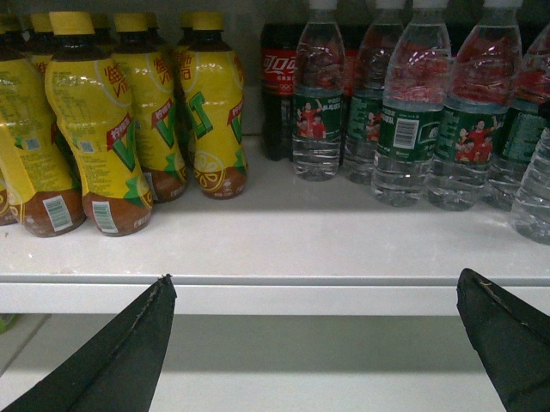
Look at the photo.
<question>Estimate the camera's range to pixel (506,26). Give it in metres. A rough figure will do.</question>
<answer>0.32 m</answer>
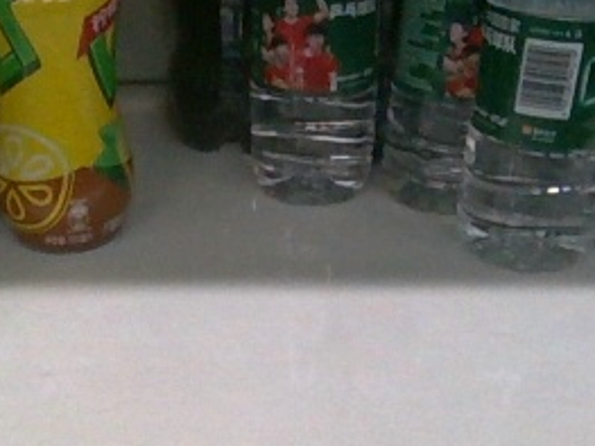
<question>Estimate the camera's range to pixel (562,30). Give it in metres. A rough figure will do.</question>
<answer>0.37 m</answer>
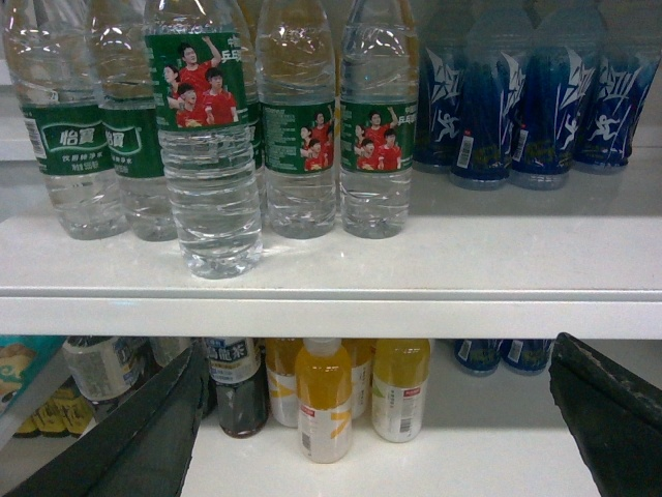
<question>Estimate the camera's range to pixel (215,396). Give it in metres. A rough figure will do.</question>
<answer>0.55 m</answer>
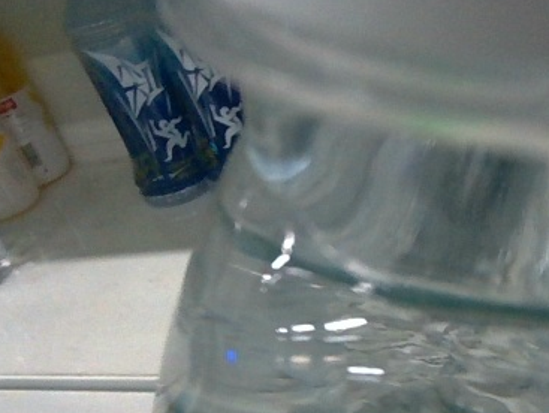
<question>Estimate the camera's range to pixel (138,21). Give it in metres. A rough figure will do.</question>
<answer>0.50 m</answer>
